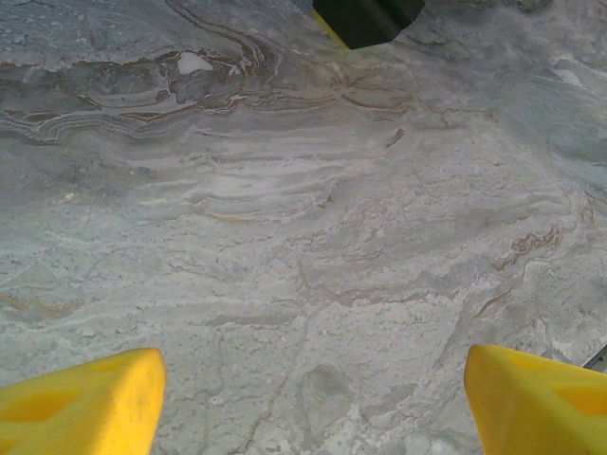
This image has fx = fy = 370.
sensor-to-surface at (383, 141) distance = 10 inches.
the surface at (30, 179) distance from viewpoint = 7 inches.
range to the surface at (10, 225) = 7 inches.
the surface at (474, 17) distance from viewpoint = 14 inches.
